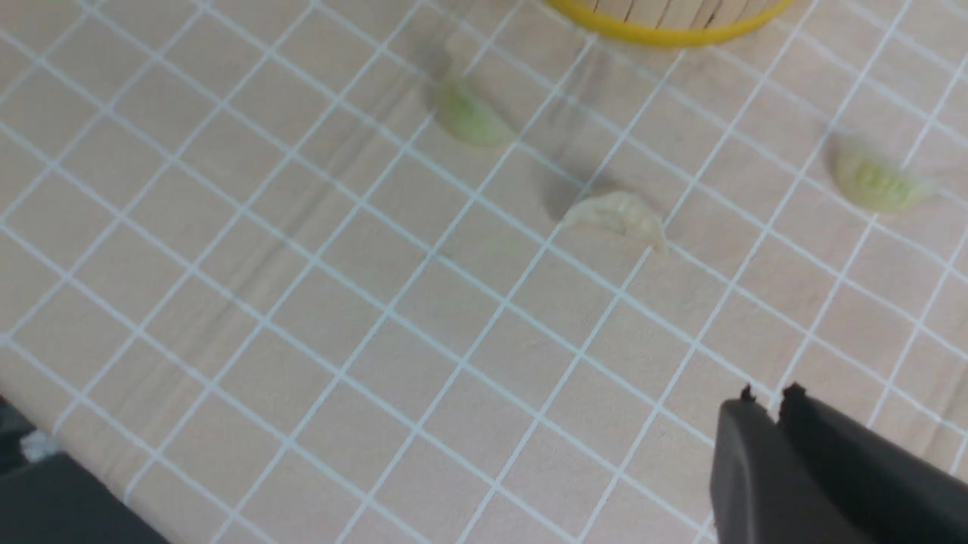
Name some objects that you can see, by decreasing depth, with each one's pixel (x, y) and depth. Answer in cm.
1. green vegetable piece: [464, 115]; 39.7 cm
2. green vegetable piece: [869, 180]; 38.2 cm
3. white curved food piece: [622, 213]; 36.4 cm

